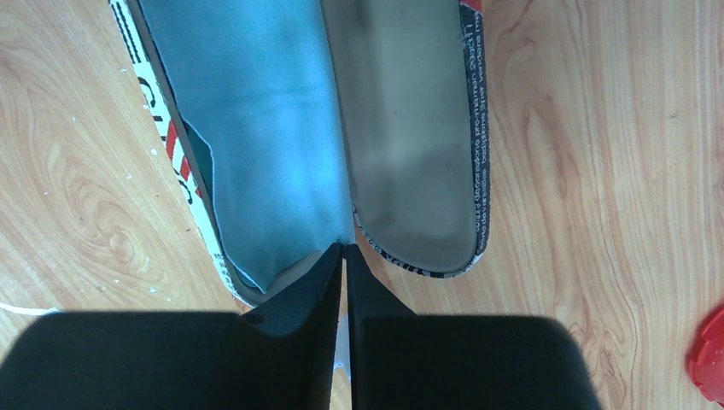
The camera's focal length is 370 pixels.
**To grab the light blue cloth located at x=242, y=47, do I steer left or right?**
Left

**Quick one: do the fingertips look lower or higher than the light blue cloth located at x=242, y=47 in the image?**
Lower

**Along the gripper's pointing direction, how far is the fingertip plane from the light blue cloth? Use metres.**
0.035 meters

